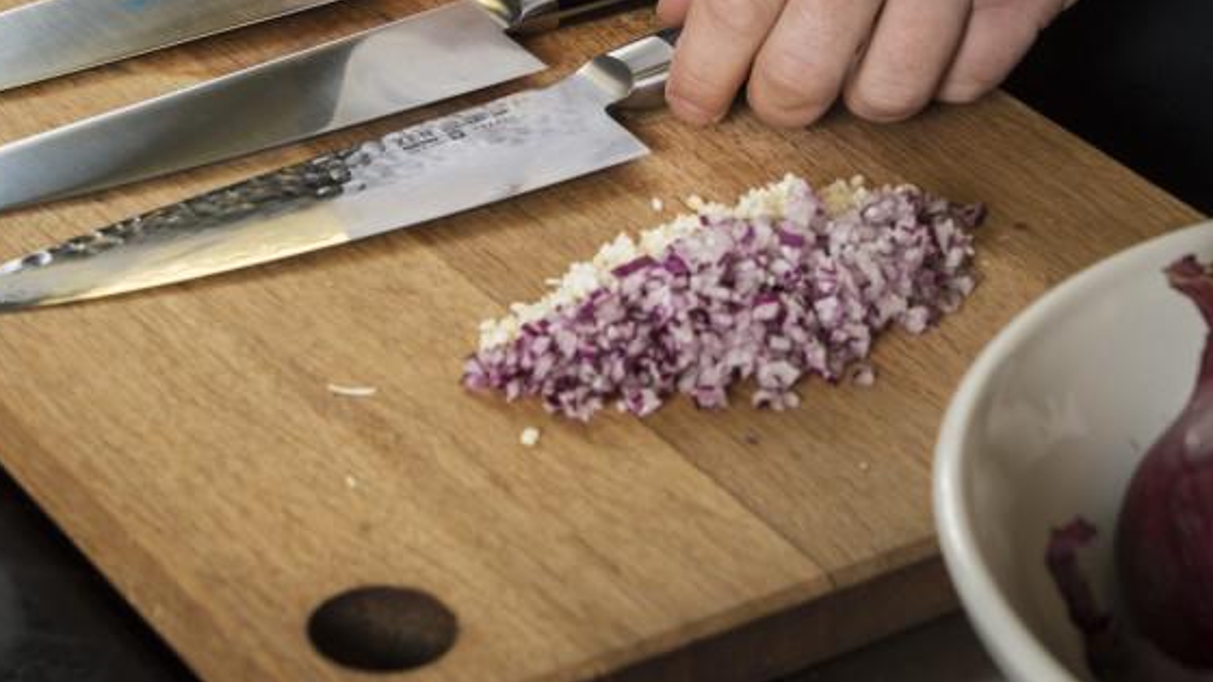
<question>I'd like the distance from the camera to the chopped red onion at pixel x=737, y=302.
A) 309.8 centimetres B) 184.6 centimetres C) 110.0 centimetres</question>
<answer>C) 110.0 centimetres</answer>
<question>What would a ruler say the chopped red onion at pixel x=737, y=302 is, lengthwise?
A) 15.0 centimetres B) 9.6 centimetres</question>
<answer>A) 15.0 centimetres</answer>
